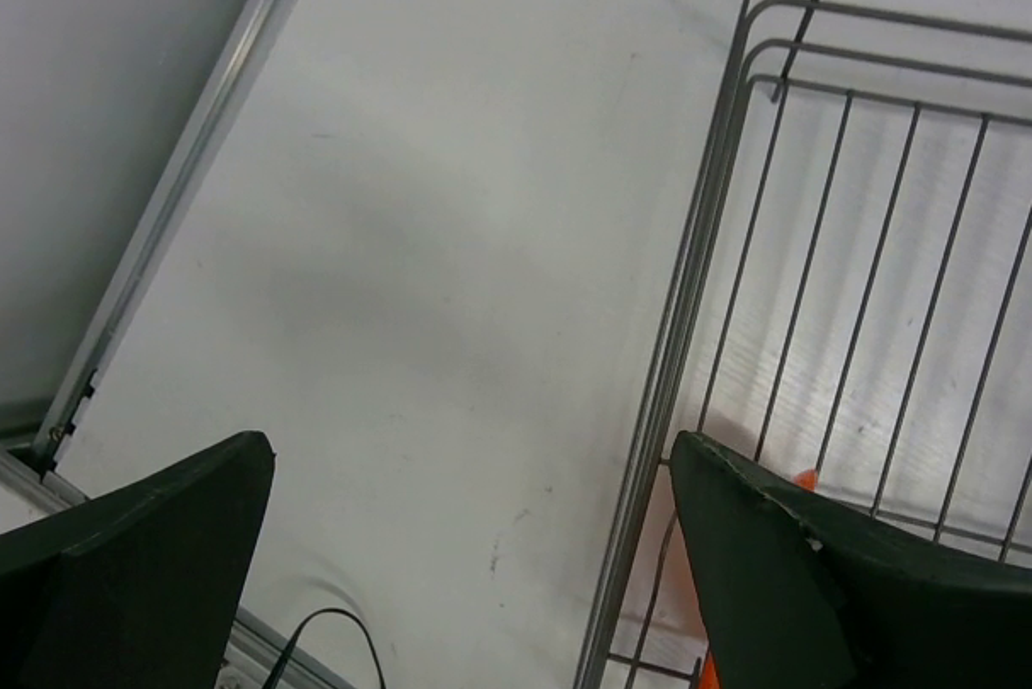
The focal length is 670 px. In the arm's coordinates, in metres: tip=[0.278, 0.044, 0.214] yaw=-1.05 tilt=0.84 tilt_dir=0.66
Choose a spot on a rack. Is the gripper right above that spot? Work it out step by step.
Rack: pixel (845, 337)
Going straight down, the gripper lands at: (543, 380)
Gap right in the picture ≈ 0.154 m
Gap up in the picture ≈ 0.022 m
Picture right, in the arm's axes = (cos(yaw), sin(yaw)) = (cos(-1.05), sin(-1.05)) = (0.498, -0.867)
Picture up, in the arm's axes = (-sin(yaw), cos(yaw)) = (0.867, 0.498)
Move = gap right × picture right + gap up × picture up = 0.154 × (0.498, -0.867) + 0.022 × (0.867, 0.498) = (0.096, -0.123) m
Target = tip + move = (0.278, 0.044) + (0.096, -0.123) = (0.374, -0.079) m
Length of the move = √(0.096² + (-0.123)²) = 0.156 m
Lined up (within 0.02 m)? 0.156 ≥ 0.02, so no
